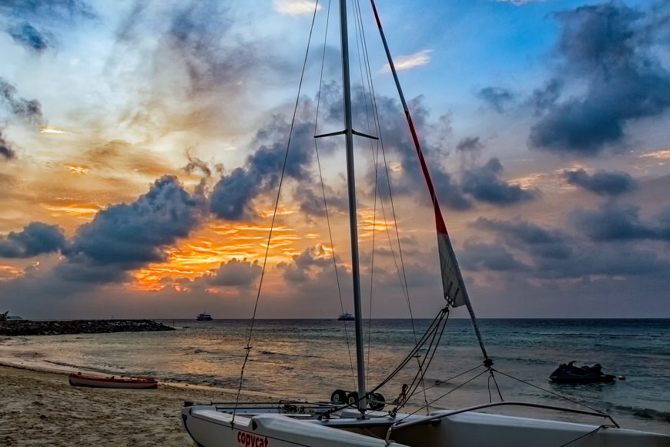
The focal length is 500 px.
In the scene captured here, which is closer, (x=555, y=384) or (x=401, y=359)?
(x=555, y=384)

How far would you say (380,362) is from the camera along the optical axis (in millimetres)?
39912

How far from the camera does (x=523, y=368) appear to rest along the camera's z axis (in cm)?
3544

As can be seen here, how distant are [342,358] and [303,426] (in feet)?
123

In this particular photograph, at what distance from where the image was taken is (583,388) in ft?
80.0

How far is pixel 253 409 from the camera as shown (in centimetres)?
849

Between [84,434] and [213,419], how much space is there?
394cm

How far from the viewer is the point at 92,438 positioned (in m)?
9.03

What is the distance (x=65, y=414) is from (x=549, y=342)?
61.2 meters

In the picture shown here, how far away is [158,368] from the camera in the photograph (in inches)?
1214

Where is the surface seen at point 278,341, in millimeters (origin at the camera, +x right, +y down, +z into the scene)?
(-8282, 17048, 71147)

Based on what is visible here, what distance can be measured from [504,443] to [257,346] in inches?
2170

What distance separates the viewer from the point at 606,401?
20973mm

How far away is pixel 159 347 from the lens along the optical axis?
5367 centimetres

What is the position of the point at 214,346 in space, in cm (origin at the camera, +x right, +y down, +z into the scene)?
(-1455, 1483, 5857)

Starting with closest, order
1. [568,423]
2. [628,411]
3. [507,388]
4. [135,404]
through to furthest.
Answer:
[568,423] < [135,404] < [628,411] < [507,388]

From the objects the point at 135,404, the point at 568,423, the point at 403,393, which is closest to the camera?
the point at 568,423

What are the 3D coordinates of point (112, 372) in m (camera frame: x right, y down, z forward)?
(-12.67, 8.52, 27.26)

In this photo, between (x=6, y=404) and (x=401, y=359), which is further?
(x=401, y=359)

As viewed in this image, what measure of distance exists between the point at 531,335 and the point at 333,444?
7922cm

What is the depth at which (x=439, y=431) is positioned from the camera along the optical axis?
22.7 ft

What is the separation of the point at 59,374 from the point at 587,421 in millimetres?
21851

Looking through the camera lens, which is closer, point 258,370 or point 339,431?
point 339,431
